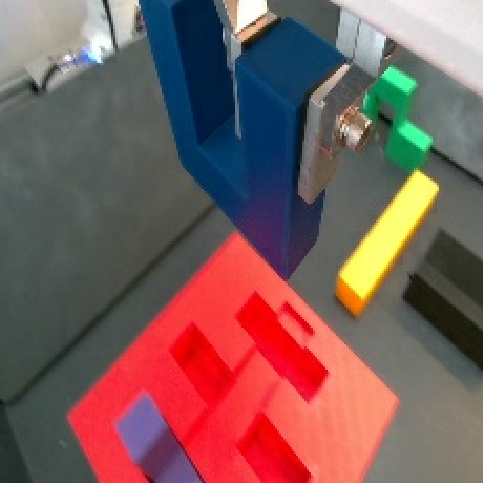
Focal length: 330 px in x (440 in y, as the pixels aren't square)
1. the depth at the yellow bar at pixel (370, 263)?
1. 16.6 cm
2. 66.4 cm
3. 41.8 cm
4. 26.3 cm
3
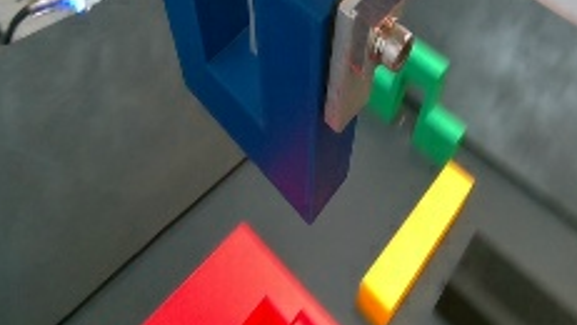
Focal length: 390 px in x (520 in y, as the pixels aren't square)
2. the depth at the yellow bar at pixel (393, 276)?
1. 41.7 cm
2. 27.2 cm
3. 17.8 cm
1
